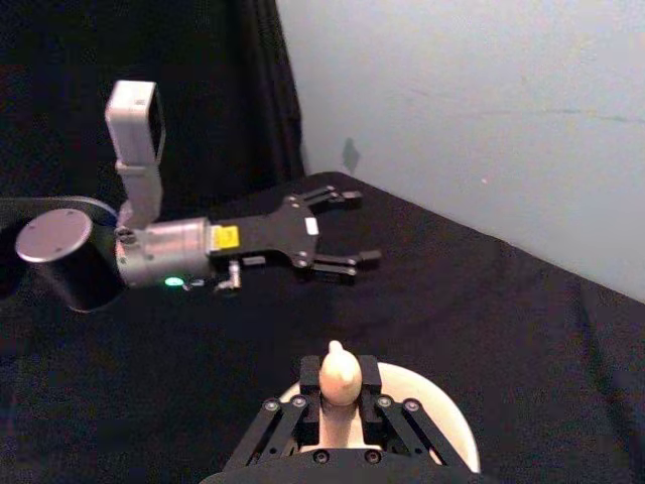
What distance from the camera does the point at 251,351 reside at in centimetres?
41.9

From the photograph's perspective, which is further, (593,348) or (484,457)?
(593,348)

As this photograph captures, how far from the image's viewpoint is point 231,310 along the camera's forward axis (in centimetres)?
48.7

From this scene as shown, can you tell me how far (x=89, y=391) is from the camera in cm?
39.2

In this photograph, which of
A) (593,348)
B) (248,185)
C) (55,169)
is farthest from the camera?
(248,185)

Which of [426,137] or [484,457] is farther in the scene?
[426,137]

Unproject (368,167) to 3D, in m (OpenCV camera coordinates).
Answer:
(0.092, -0.144, 0.767)

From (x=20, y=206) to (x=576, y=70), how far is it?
0.524m

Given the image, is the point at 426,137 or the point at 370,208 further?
the point at 370,208

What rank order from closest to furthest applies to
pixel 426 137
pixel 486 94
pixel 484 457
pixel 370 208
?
pixel 484 457
pixel 486 94
pixel 426 137
pixel 370 208

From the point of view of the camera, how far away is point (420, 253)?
537 mm

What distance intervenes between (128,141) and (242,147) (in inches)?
28.84

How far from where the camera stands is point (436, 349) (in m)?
0.385

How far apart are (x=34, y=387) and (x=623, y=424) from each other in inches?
21.02

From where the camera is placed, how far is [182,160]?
89.8 cm

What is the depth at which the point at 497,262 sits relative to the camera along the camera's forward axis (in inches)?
19.16

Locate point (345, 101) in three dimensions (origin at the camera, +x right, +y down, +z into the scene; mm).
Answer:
(47, -267, 751)

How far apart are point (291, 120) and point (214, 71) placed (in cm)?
20.1

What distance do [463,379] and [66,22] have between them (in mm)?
865

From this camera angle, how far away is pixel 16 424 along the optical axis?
14.53 inches

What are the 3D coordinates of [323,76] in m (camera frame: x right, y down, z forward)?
(0.005, -0.330, 0.785)

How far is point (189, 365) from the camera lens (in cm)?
41.1

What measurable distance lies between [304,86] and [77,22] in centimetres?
44.1
